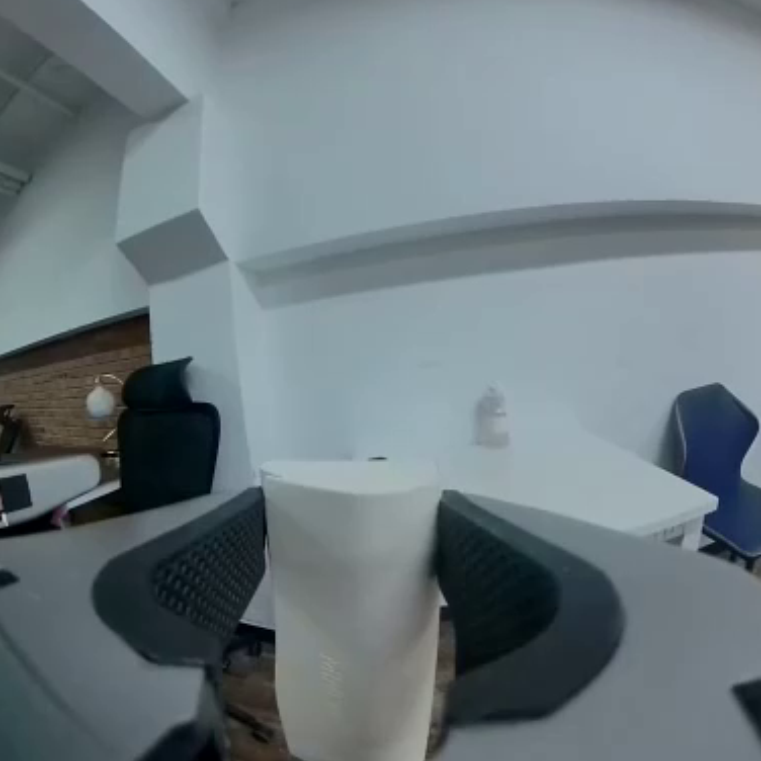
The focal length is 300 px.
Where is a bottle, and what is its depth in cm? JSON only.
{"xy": [490, 419], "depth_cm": 90.4}
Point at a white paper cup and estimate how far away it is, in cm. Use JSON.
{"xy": [353, 618], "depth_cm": 7.9}
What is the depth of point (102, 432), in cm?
130.5
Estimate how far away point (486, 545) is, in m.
0.06
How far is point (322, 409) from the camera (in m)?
1.06
